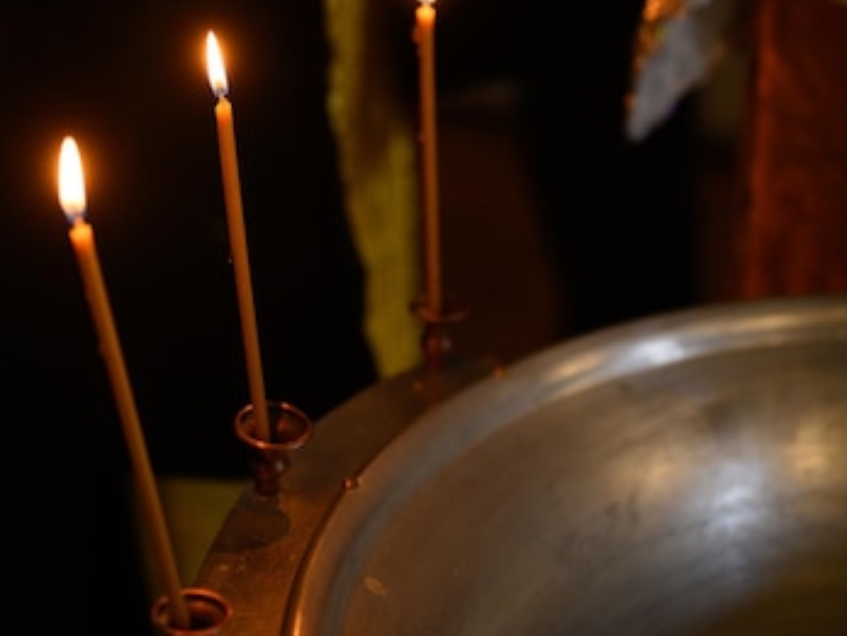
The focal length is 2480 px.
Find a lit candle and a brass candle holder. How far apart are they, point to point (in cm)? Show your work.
Lit candle: pixel (239, 232), depth ≈ 102.6 cm
Brass candle holder: pixel (276, 444), depth ≈ 106.5 cm
Gap in the image plane ≈ 9.4 cm
Depth gap = 106.5 - 102.6 = 3.9 cm
Total distance = sqrt(gap in the image plane^2 + depth gap^2) = sqrt(9.4^2 + 3.9^2) = 10.2 cm
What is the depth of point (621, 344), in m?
1.20
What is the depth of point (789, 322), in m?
1.22
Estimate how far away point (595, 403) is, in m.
1.18
